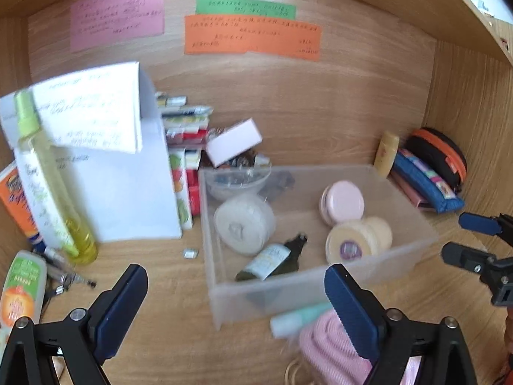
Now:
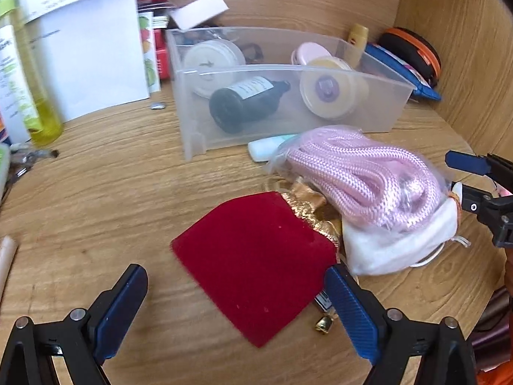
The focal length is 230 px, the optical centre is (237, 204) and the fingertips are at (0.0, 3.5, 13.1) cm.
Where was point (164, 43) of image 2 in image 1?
[197, 182]
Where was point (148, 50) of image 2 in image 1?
[181, 190]
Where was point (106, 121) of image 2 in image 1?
[139, 258]
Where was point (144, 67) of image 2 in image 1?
[176, 206]
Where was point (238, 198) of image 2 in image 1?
out of view
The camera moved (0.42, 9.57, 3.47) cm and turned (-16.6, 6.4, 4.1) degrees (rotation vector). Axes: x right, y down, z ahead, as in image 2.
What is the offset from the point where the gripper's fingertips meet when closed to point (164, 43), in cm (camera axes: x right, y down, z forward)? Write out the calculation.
Same point in image 1: (197, 182)
Lens distortion: too large to triangulate
Depth ~ 21.8 cm
Right of the camera ~ -8.8 cm
Down from the camera ~ -19.5 cm
From the fingertips = (right, down, depth) - fingertips = (-8.8, -19.5, 21.8) - (0.0, 3.5, 13.1) = (-8.8, -23.0, 8.7) cm
Between the fingers? no
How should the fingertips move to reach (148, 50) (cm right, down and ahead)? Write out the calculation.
Same point in image 1: (181, 190)
Lens distortion: too large to triangulate
Depth ~ 21.3 cm
Right of the camera ~ -10.5 cm
Down from the camera ~ -18.2 cm
From the fingertips = (right, down, depth) - fingertips = (-10.5, -18.2, 21.3) - (0.0, 3.5, 13.1) = (-10.5, -21.7, 8.2) cm
Between the fingers? no
